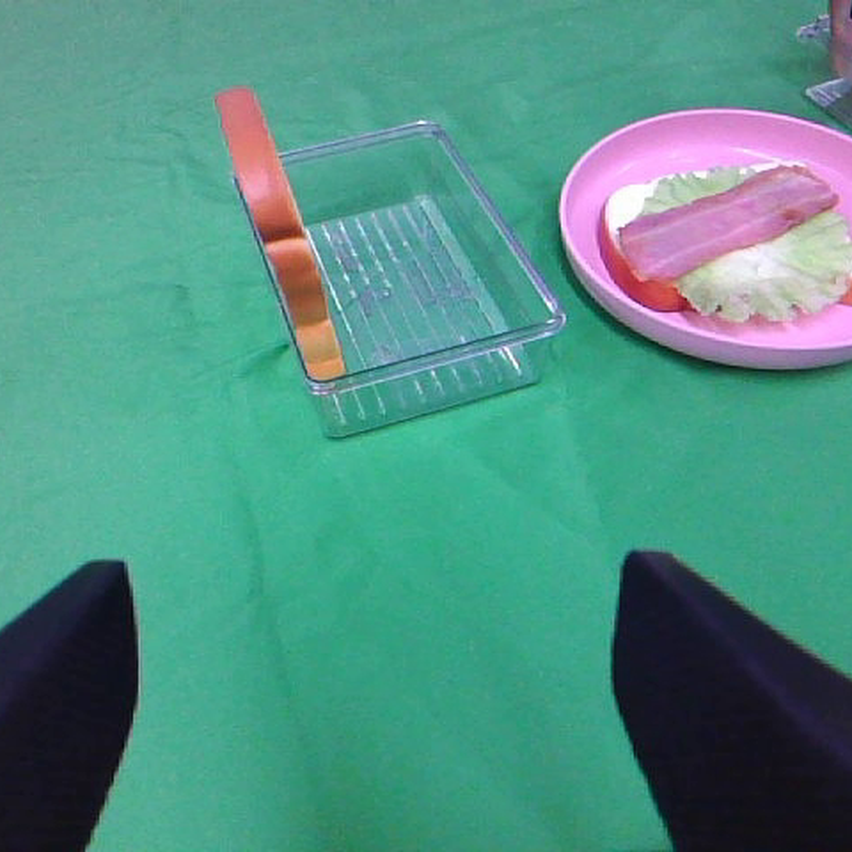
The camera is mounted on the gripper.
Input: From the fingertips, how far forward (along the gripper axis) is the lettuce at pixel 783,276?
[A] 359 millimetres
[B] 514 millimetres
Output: [A]
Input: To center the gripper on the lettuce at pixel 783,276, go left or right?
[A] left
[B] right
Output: [B]
